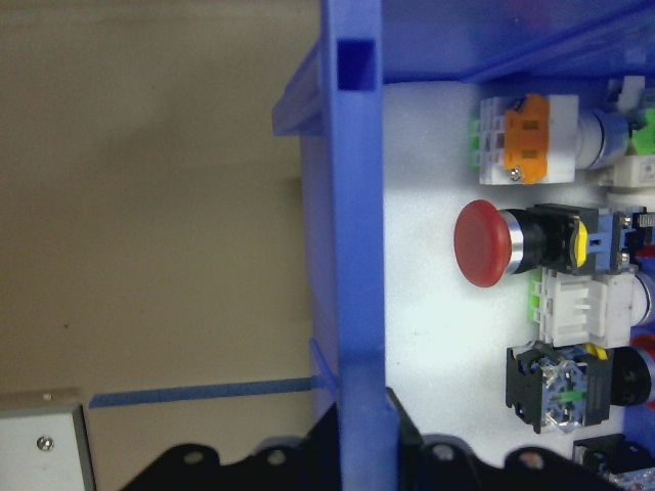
Q: Estimate depth: the spot at pixel column 32, row 193. Use inches.
A: 11.7 inches
Q: The spot at pixel column 76, row 396: more than 25 inches from the lens or not? (Y/N)
A: N
Q: Tell me if the spot at pixel column 434, row 333 is farther away than the spot at pixel column 204, row 323. (Y/N)
A: N
Q: Along the viewing direction, how far away is the spot at pixel column 163, row 17 in inches?
A: 11.3 inches
Q: Could you tell me how far apart the spot at pixel column 163, row 17 and the spot at pixel column 114, row 90 really are in inches?
A: 2.1 inches
